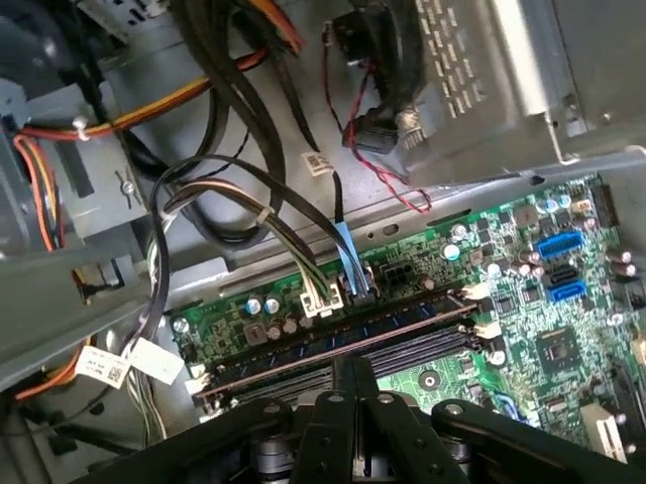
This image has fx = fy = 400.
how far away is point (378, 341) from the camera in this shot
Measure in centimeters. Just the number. 19.3
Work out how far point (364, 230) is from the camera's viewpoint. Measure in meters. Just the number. 0.221
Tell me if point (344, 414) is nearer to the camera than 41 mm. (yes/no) no
